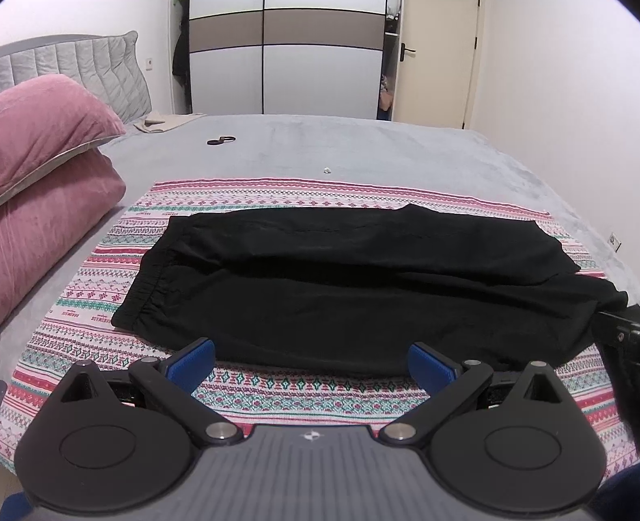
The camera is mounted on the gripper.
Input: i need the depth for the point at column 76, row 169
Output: 43.3 centimetres
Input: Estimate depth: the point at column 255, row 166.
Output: 76.3 centimetres
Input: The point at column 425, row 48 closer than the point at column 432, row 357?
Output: no
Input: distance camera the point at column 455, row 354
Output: 31.7 centimetres
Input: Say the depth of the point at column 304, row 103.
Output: 200.5 centimetres
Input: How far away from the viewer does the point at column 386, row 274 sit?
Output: 42.2 centimetres
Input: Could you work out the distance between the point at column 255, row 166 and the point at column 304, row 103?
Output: 153.8 centimetres
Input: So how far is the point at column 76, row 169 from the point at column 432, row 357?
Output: 65.6 centimetres
